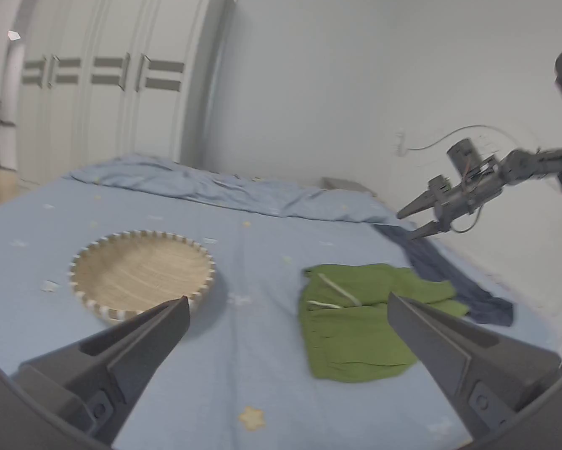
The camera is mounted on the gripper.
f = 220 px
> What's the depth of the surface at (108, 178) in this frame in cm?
about 82.4 centimeters
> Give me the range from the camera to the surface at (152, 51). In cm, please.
about 96.8 centimeters
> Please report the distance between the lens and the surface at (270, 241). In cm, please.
about 73.1 centimeters
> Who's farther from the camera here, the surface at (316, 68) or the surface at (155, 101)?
the surface at (316, 68)
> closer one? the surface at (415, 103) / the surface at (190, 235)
the surface at (190, 235)
